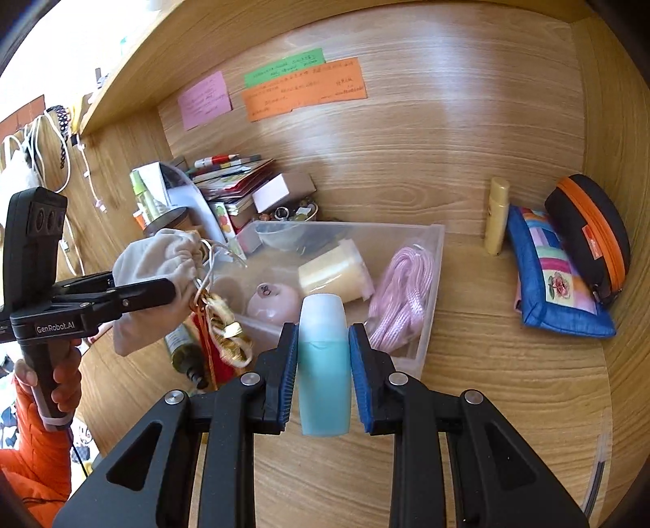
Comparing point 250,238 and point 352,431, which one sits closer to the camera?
point 352,431

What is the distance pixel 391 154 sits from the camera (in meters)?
0.319

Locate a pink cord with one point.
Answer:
(402, 295)

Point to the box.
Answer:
(430, 284)

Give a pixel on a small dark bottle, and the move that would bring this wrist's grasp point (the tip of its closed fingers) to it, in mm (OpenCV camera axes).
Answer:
[185,349], offset (-143, 47, 97)

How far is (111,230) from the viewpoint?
37.9 cm

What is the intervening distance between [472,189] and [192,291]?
356 millimetres

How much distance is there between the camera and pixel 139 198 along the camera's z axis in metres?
0.356

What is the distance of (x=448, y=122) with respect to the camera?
25.4 cm

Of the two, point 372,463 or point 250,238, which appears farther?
point 250,238

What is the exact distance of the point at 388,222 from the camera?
384 millimetres

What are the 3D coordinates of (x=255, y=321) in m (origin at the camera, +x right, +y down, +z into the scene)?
(-0.050, 0.040, 0.186)

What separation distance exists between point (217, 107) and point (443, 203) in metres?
0.425

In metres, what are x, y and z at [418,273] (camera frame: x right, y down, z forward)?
(0.085, 0.003, 0.207)

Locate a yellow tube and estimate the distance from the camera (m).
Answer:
(497,214), 0.249 m

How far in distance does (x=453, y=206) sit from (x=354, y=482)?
1.158 ft

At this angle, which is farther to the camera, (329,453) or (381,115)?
(381,115)

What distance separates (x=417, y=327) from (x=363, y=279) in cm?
7.8

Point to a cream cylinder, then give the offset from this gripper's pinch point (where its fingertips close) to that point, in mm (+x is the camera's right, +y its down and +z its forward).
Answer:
[334,272], offset (12, -34, 114)

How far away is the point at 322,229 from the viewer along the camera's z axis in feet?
0.976

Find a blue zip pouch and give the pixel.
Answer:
[553, 280]

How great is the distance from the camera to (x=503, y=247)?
0.294 metres

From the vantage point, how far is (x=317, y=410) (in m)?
0.093
